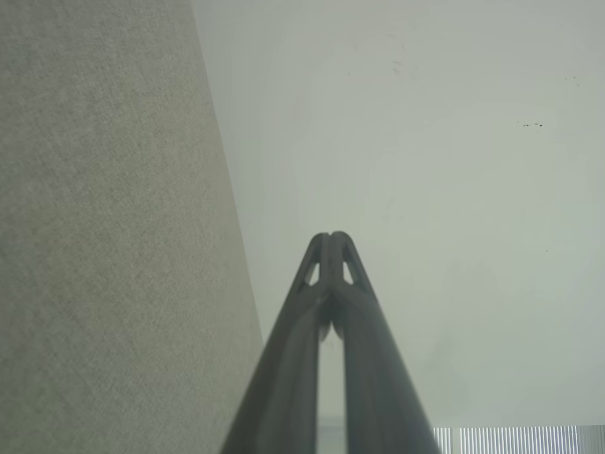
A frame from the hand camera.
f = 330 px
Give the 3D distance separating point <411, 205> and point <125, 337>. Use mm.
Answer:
547
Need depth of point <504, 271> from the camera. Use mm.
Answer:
703
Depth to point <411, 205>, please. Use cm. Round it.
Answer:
63
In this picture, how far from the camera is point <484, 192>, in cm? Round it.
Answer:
60
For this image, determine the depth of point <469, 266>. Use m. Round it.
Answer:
0.71
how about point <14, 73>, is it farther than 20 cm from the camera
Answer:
no
